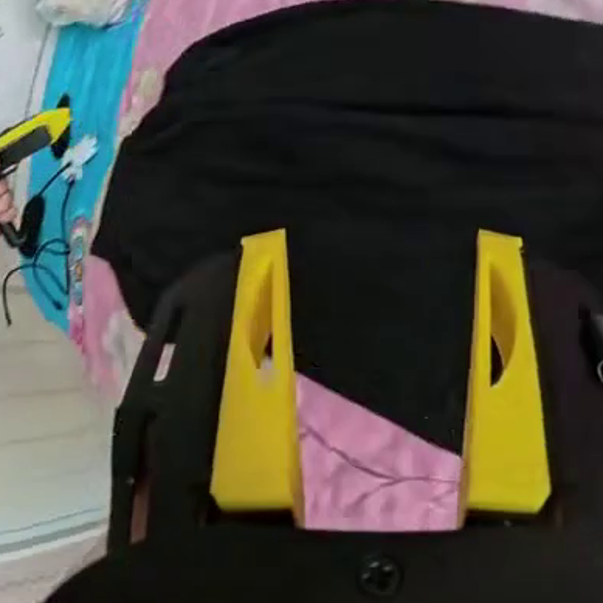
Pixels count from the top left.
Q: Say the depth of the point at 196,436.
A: Looks like 7.5 centimetres.
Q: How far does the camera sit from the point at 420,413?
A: The camera is 25.1 centimetres from the point at 420,413.
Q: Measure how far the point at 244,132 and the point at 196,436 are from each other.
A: ~30.0 centimetres
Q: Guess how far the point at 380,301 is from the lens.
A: The camera is 26.0 centimetres from the point at 380,301.
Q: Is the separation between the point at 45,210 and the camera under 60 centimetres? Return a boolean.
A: false
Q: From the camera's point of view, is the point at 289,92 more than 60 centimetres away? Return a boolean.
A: false
